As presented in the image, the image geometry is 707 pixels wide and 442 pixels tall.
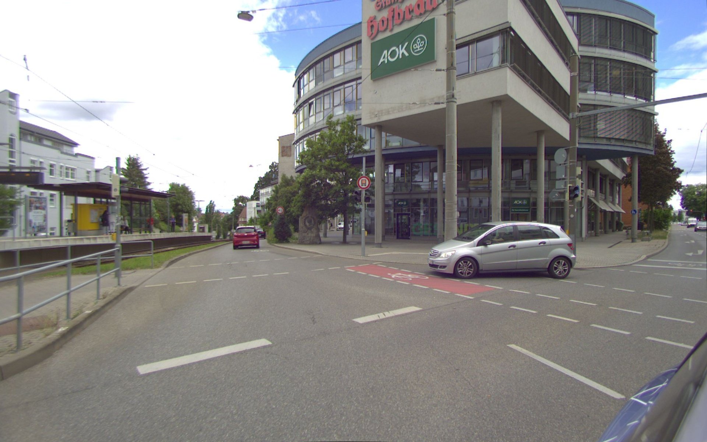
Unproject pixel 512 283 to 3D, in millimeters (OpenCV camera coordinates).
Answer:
(4135, 1609, 9217)

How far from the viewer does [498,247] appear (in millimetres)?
10304

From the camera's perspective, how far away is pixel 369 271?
11.4 meters

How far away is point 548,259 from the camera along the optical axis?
1040 cm

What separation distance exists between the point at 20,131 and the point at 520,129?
4853 cm

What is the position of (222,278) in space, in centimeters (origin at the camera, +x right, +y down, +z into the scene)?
(-344, 161, 996)

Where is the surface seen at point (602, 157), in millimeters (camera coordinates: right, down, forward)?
(24354, -5474, 35094)

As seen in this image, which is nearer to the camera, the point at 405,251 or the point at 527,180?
the point at 405,251

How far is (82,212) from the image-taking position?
22349 millimetres

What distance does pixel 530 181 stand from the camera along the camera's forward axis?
97.2 ft

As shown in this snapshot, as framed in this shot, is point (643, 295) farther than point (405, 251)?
No

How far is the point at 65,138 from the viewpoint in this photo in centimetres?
4592

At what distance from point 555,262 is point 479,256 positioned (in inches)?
89.3

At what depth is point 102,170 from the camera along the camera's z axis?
5099 cm

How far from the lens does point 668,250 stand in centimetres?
1994

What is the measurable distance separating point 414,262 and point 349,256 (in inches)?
129

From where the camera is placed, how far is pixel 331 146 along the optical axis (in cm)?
2537

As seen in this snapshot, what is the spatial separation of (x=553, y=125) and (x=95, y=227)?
28728 mm

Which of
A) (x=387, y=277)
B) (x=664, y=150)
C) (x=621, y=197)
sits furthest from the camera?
(x=621, y=197)

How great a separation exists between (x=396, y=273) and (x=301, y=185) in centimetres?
1655

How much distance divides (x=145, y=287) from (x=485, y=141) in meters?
23.7

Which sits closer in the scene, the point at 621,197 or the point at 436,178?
the point at 436,178

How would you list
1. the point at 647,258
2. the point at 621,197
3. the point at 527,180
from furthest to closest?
the point at 621,197, the point at 527,180, the point at 647,258
